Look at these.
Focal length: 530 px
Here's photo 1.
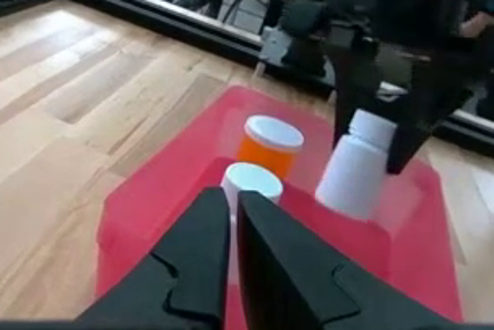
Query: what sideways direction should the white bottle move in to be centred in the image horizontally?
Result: left
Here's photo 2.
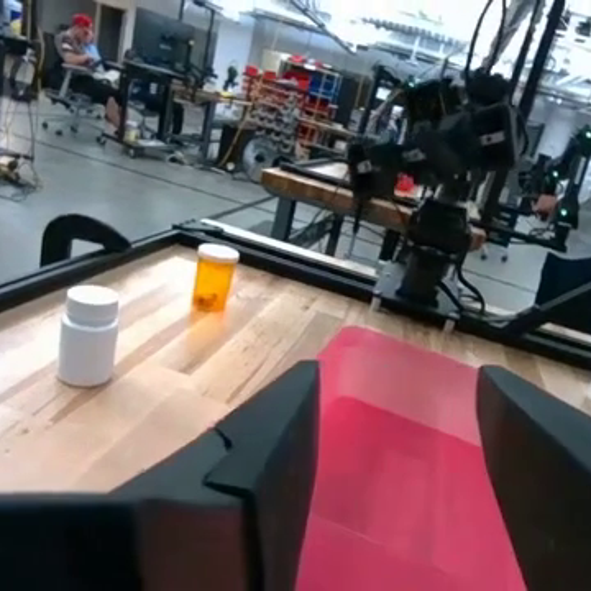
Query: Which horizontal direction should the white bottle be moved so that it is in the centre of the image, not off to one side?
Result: right
